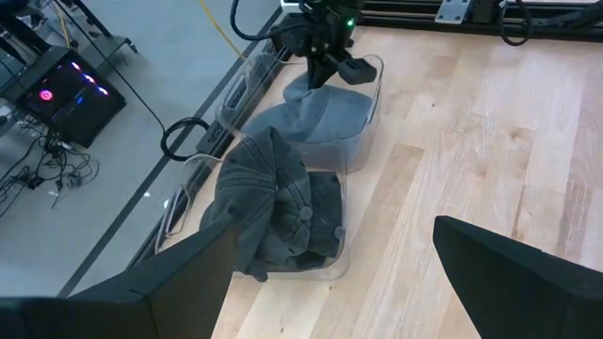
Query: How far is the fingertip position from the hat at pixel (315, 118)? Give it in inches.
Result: 16.2 in away.
